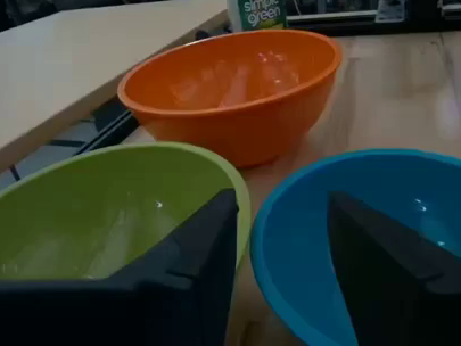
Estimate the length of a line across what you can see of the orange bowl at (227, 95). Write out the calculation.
Real span ≈ 17.4 cm
Opposite edges: (138, 120), (333, 81)
Span in pixels = √((333 - 138)² + (120 - 81)²) = 199 px
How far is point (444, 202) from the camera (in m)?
0.244
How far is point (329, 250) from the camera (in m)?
0.249
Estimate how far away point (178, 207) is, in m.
0.291
